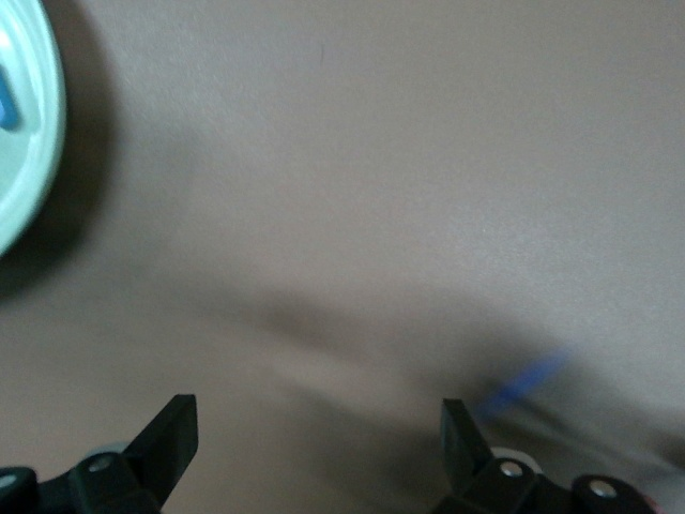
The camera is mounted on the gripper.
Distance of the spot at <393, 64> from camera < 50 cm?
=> yes
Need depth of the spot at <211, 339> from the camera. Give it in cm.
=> 22.0 cm
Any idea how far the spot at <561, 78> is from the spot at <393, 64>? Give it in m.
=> 0.086 m
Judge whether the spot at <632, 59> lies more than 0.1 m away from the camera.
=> yes
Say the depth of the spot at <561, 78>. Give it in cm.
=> 21.0 cm
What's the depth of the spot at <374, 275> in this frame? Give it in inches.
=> 8.6 in
